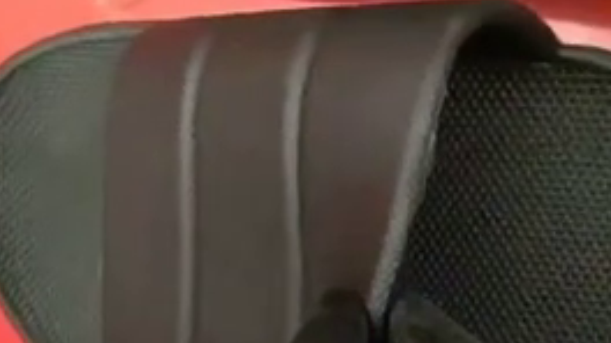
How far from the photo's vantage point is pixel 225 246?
0.457ft

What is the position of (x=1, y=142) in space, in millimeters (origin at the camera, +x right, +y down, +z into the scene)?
(-76, -7, 187)

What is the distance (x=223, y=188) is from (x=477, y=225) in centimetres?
4.9

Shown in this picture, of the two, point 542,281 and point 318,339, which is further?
point 542,281

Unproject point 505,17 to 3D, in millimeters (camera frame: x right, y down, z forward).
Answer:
(35, -27, 131)

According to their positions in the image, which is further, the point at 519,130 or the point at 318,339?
the point at 519,130

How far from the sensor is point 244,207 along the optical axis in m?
0.136

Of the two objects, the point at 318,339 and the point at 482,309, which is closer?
the point at 318,339

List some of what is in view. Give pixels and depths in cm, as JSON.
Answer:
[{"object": "black slide", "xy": [484, 232], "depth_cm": 14.3}]

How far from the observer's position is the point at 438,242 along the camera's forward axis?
0.145 metres

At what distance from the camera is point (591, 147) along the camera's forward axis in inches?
5.49

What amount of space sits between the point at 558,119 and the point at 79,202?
0.356 feet

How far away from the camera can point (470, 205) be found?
143 millimetres

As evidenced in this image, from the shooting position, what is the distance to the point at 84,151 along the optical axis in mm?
177

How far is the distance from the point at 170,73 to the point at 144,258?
38 millimetres

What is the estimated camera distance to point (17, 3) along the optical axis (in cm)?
22.2

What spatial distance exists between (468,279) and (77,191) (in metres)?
0.093

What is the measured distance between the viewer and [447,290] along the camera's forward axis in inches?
5.69
